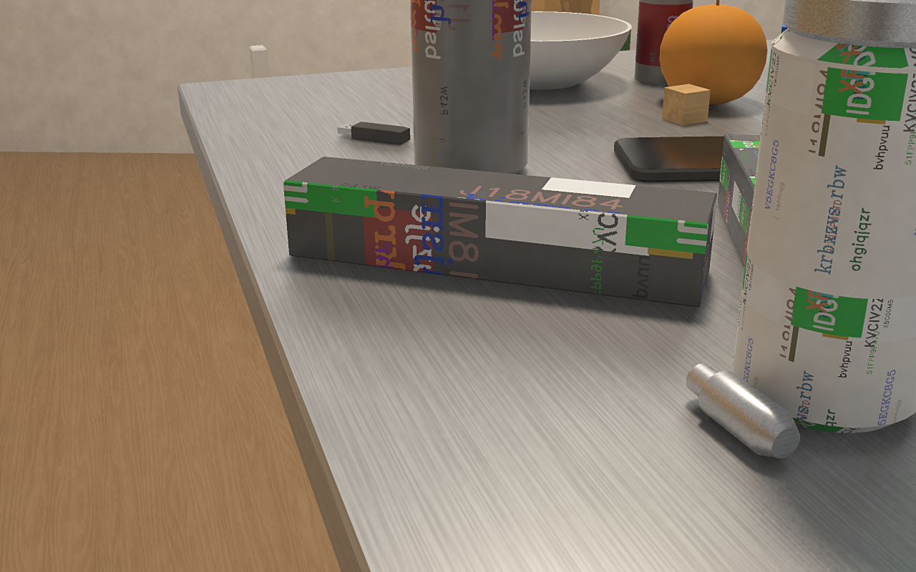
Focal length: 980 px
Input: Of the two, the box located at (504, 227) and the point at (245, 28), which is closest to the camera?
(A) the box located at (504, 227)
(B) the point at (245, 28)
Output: (A) the box located at (504, 227)
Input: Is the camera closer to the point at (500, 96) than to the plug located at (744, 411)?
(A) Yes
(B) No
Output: (B) No
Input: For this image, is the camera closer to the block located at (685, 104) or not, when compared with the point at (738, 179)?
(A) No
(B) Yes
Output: (A) No
